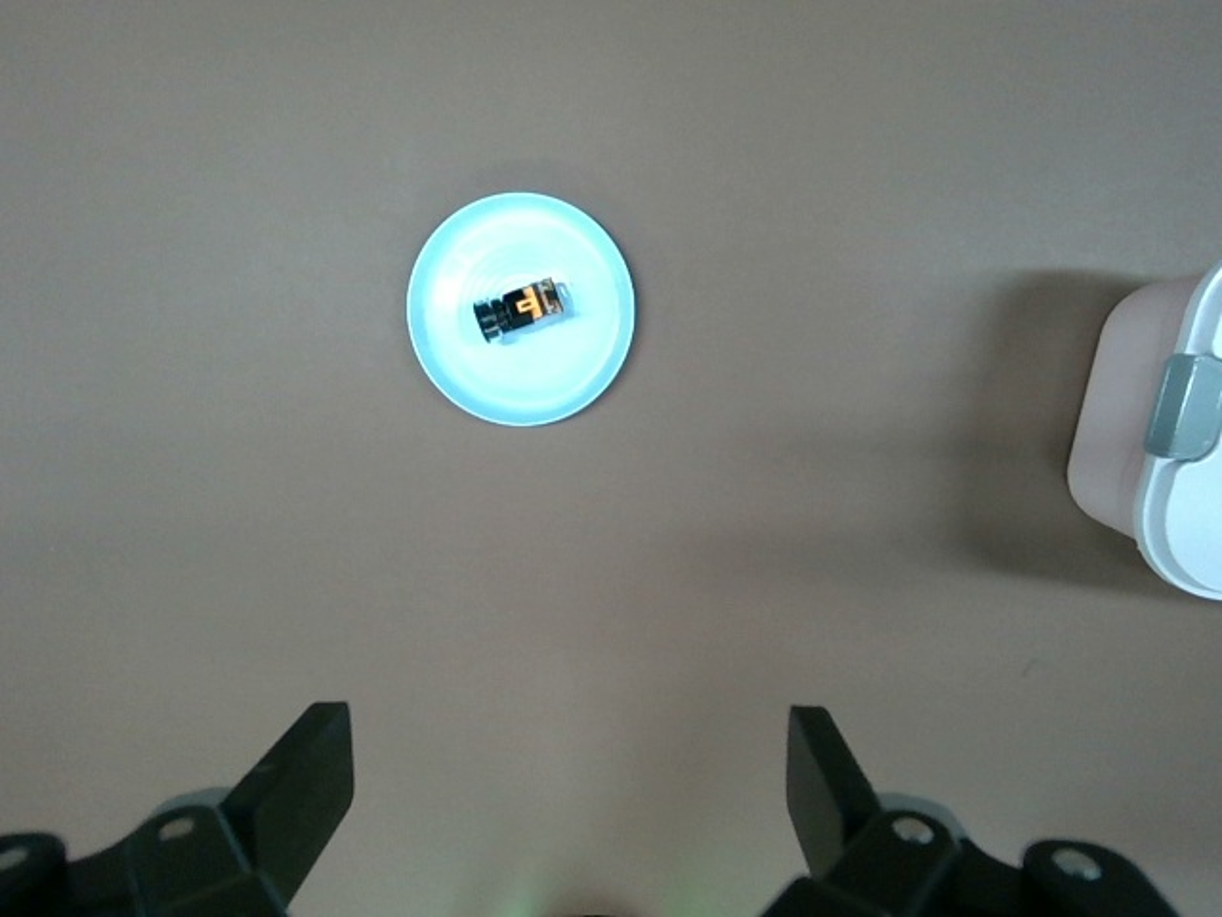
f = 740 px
Ignore everything else; how wide is the light blue plate at (571, 381)?
a) 18.5 cm
b) 12.0 cm
c) 28.6 cm
a
Estimate, in the real 3D scene, the distance from the white lidded box at (1146, 442) to the orange switch at (524, 308).
a) 43.9 cm
b) 25.5 cm
a
Could you check which is nearer to the camera, the white lidded box at (1146, 442) or the orange switch at (524, 308)?
a) the white lidded box
b) the orange switch
a
